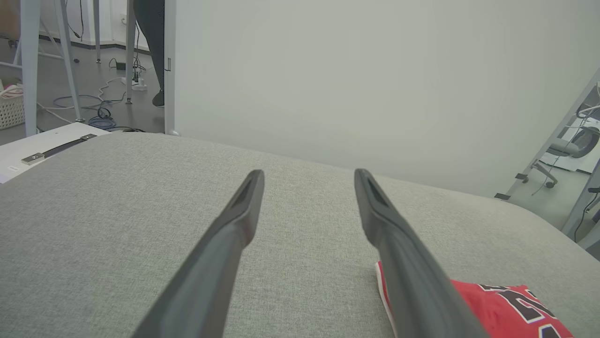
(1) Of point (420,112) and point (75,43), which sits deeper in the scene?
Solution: point (75,43)
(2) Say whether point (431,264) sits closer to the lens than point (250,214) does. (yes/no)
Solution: yes
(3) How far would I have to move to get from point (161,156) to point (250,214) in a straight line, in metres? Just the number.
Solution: 0.364
